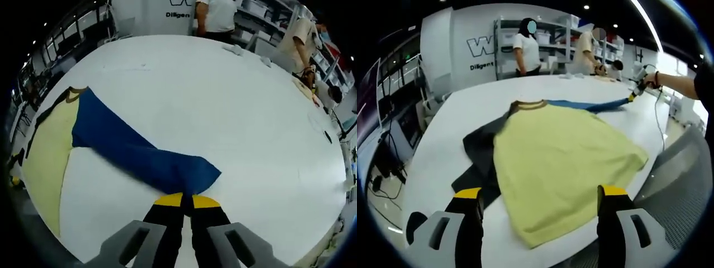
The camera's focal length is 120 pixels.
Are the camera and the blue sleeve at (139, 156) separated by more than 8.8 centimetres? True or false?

True.

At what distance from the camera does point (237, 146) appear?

21.3 centimetres.

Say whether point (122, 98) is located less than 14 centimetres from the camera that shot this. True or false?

False.

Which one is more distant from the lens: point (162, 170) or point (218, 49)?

Point (218, 49).

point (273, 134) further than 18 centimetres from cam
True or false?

True.

